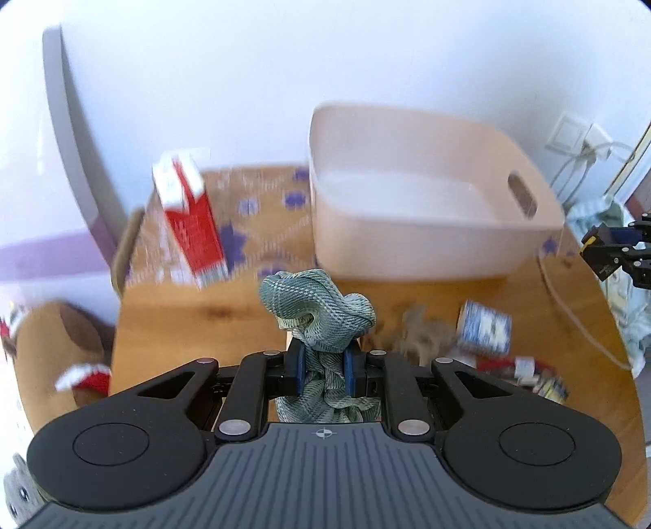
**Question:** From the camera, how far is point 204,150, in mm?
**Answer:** 371 mm

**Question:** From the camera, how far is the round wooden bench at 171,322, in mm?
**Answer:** 268 mm

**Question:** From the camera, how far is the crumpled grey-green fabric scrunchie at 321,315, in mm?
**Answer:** 124 mm

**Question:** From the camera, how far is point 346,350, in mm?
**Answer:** 125 mm

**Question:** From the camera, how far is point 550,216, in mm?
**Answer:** 272 mm

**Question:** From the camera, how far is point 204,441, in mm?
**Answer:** 56 mm

